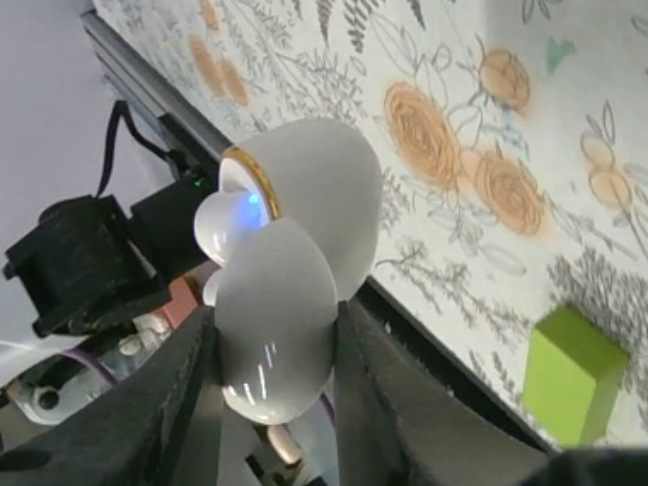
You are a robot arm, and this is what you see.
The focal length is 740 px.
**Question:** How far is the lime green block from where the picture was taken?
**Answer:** 208 mm

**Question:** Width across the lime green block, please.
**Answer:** 27 mm

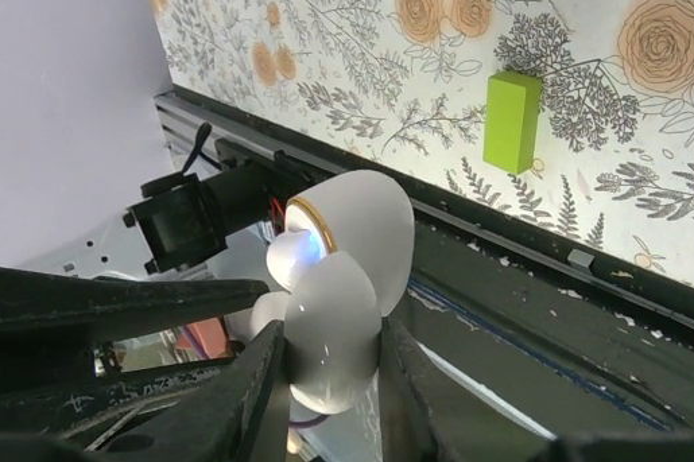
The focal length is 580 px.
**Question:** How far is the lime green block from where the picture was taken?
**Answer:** 294 mm

